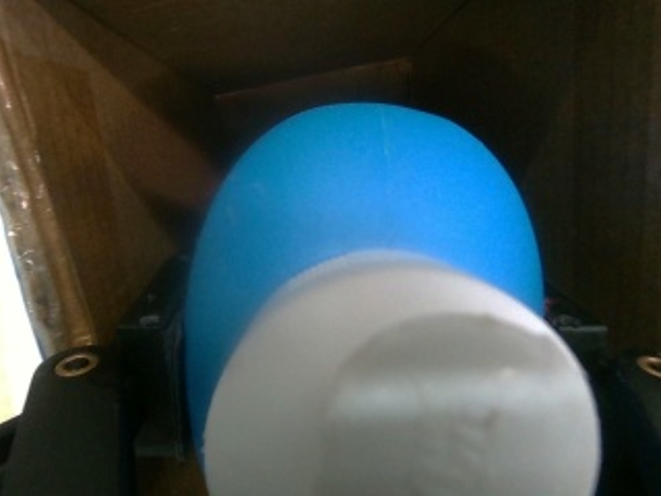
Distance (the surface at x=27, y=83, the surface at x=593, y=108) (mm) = 99
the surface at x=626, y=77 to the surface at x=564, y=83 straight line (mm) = 18
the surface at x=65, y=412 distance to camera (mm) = 65
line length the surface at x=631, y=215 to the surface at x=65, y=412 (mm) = 102
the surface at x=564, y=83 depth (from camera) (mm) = 98
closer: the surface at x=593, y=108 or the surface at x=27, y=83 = surface at x=27, y=83
